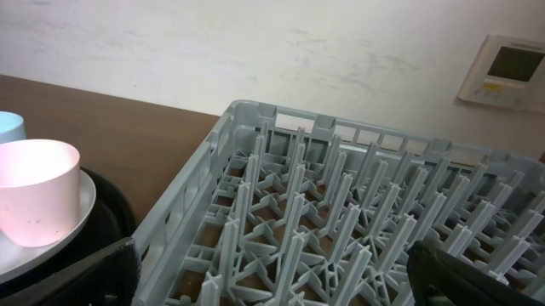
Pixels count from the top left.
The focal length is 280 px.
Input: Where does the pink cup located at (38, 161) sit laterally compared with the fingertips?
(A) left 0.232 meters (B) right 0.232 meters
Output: A
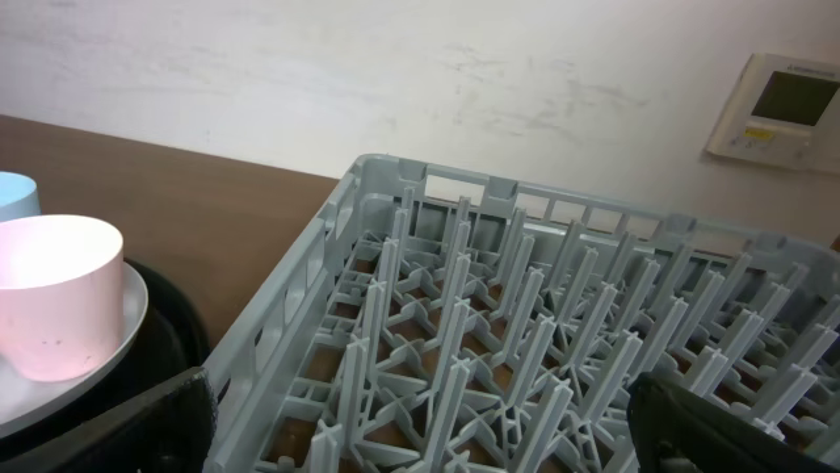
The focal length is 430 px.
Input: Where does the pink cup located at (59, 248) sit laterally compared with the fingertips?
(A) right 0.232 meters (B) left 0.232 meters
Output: B
